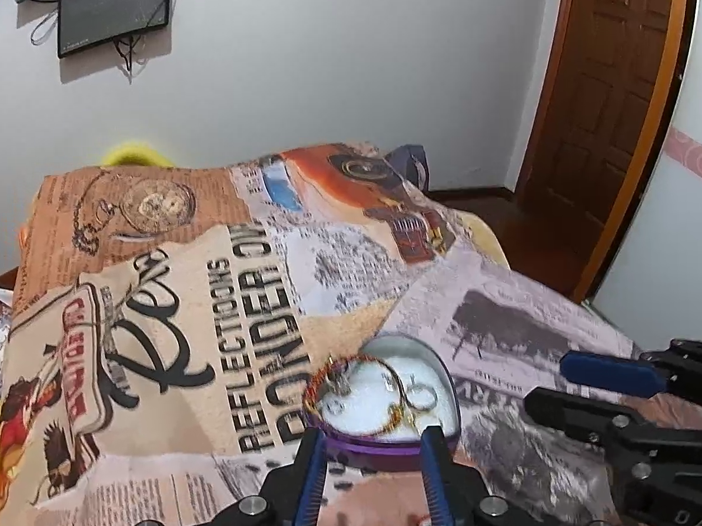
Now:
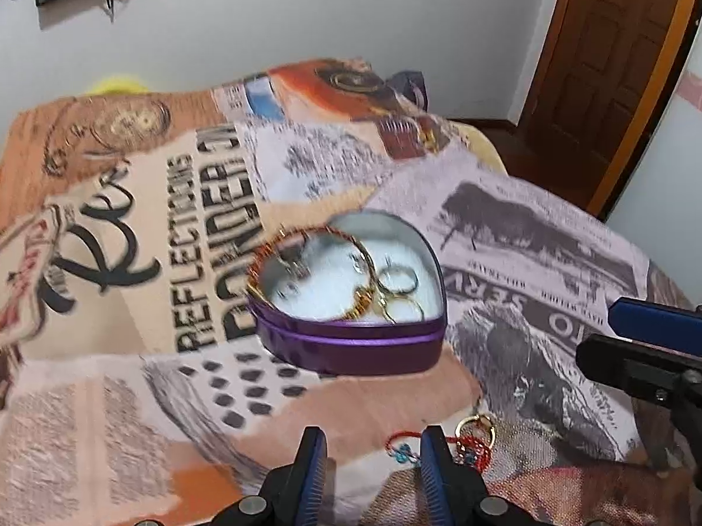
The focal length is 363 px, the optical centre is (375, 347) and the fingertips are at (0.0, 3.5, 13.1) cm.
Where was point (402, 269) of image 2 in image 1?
[424, 387]
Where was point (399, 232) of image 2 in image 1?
[420, 352]
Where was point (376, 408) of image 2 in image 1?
[407, 496]
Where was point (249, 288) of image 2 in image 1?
[306, 407]
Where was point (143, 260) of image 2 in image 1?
[197, 363]
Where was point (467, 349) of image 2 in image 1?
[475, 449]
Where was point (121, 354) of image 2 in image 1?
[195, 453]
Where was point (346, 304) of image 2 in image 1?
[382, 419]
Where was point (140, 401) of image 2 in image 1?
[218, 495]
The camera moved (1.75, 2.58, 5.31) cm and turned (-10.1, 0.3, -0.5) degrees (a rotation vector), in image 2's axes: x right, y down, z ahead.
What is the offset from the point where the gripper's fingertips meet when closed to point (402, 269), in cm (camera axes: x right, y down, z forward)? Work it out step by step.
In image 1: (424, 387)
Lens distortion: small
Without the rotation = (424, 387) rotated by (10.1, -0.3, 0.5) degrees = (422, 323)
Disparity in y = 323 - 269 = 54 px
Pixels from centre = 323 - 347 = -24 px
Depth = (focal length · move down - pixels from centre · move ahead) / disparity = (363 · 2.58 - (-24) · 5.31) / 54 = (936.54 - (-127.44)) / 54 = 1063.98 / 54 = 19.7 cm
Right of the camera = (x - centre x) · depth / focal length = (402 - 375) · 19.7 / 363 = 1.5 cm
Down from the camera = (y - centre y) · depth / focal length = (269 - 347) · 19.7 / 363 = -4.2 cm
From the fingertips = (right, down, depth) - fingertips = (1.5, -4.2, 19.7) - (0.0, 3.5, 13.1) = (1.5, -7.7, 6.6) cm
Between the fingers? no
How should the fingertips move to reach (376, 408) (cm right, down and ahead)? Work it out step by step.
In image 1: (407, 496)
Lens distortion: too large to triangulate
Depth by eye ≈ 16.5 cm
Right of the camera = (x - centre x) · depth / focal length = (376 - 375) · 16.5 / 363 = 0.0 cm
Down from the camera = (y - centre y) · depth / focal length = (408 - 347) · 16.5 / 363 = 2.8 cm
From the fingertips = (right, down, depth) - fingertips = (0.0, 2.8, 16.5) - (0.0, 3.5, 13.1) = (0.0, -0.7, 3.4) cm
Between the fingers? no
